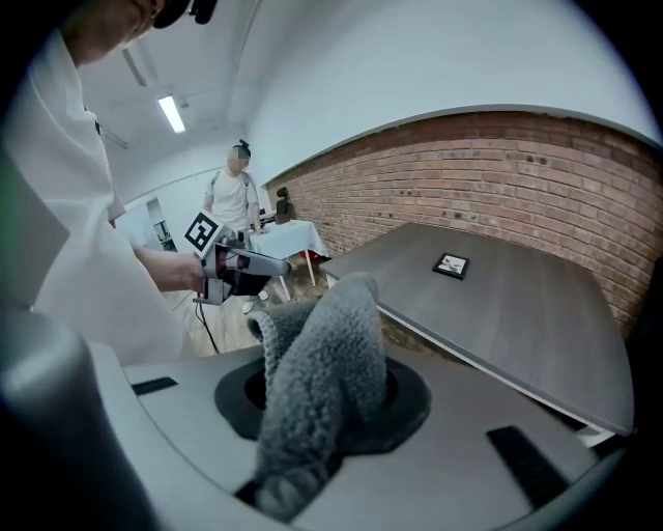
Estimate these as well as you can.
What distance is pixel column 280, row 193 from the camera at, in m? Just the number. 2.730
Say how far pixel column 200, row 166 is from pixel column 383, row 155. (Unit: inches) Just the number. 150.9
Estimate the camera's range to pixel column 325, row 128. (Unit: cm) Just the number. 115.6
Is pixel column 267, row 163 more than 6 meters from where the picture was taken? No.
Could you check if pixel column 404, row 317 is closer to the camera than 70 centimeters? Yes.
